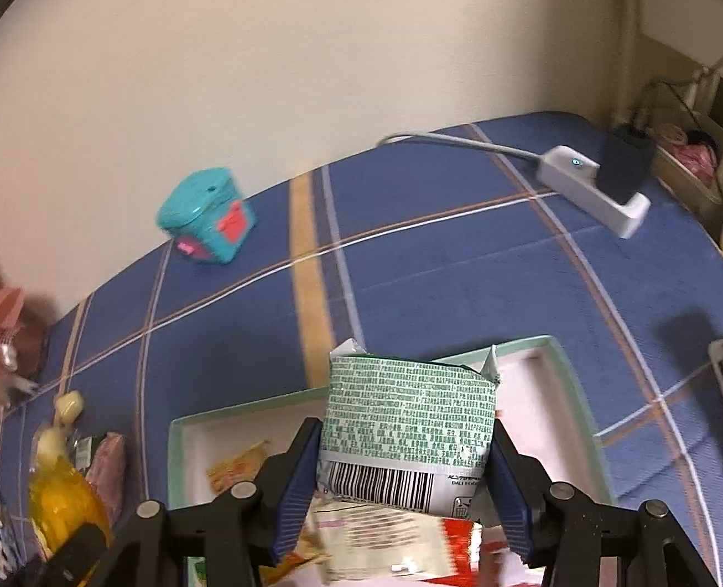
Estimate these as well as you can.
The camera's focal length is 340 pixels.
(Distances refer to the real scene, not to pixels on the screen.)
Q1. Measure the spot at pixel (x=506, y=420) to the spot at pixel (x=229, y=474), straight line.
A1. I get 18.2 cm.

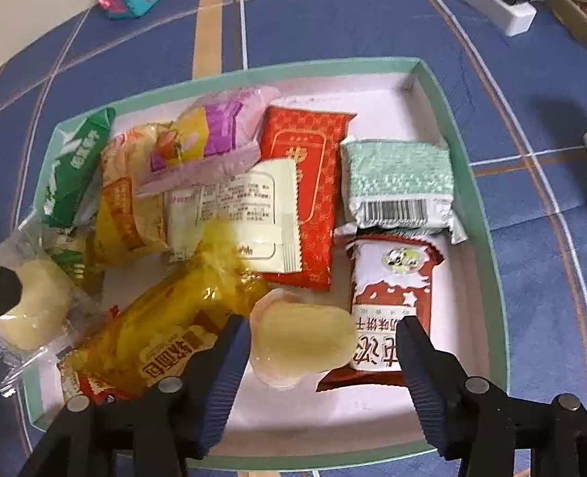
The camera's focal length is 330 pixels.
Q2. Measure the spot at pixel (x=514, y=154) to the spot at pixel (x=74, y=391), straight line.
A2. I get 30.8 cm.

